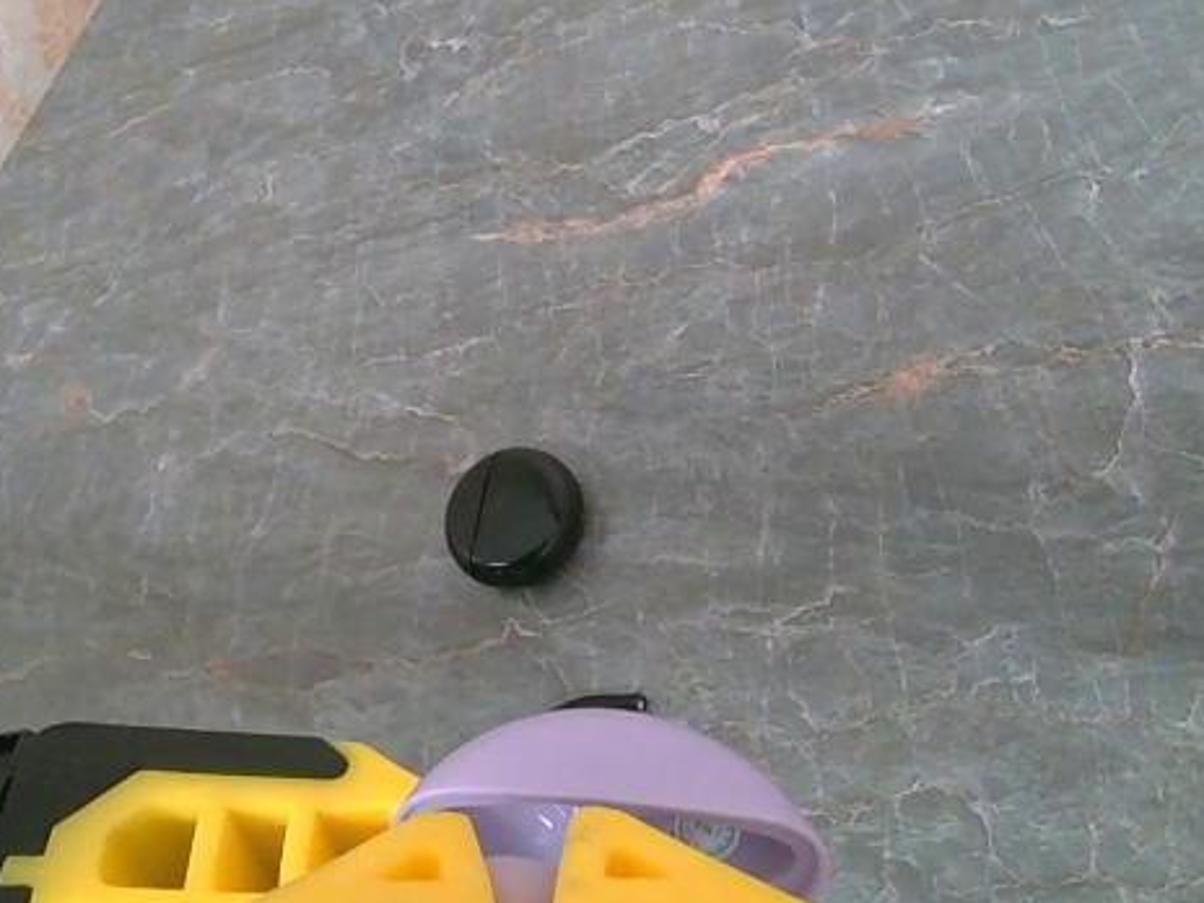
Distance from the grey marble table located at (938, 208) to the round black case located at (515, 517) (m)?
0.175
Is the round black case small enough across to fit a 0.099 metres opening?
yes
